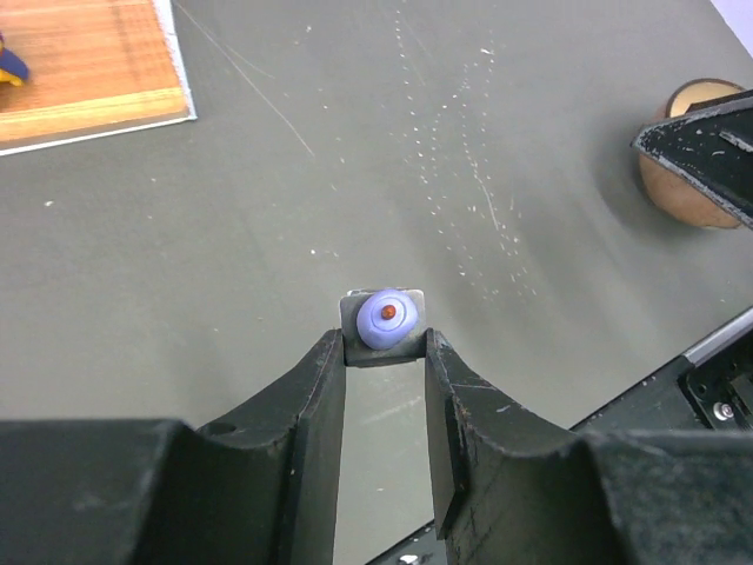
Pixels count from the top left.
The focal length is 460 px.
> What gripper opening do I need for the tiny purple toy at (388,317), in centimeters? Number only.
1.9
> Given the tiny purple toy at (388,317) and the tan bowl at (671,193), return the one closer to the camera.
tiny purple toy
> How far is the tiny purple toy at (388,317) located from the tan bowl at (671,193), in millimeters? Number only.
341
